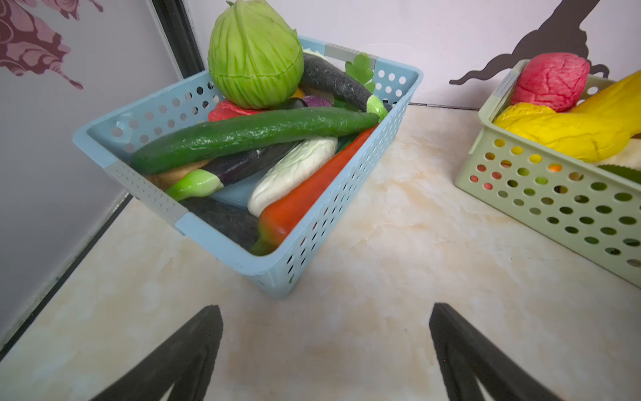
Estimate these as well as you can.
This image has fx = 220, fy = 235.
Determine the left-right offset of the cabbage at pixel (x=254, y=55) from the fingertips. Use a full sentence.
Relative to the jaws, the side-to-side position of the cabbage at pixel (x=254, y=55) is 6.3 cm left.
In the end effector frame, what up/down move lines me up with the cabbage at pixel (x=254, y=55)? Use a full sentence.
Relative to where the jaws point in the wrist view, the cabbage at pixel (x=254, y=55) is 9.9 cm up.
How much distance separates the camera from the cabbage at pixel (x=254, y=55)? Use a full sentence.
The cabbage at pixel (x=254, y=55) lies at roughly 21.1 cm from the camera.
